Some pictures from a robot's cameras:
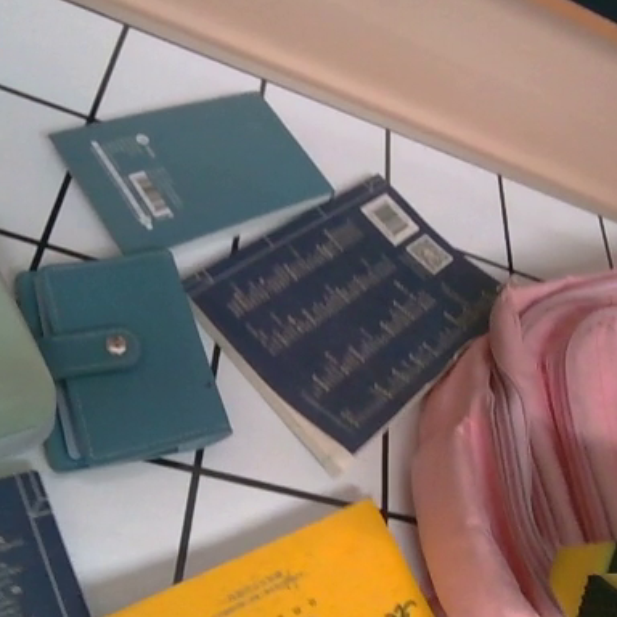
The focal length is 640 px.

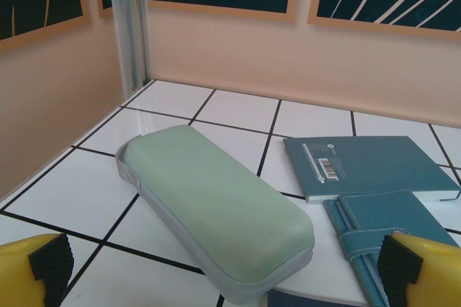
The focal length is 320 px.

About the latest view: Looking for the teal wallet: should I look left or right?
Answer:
right
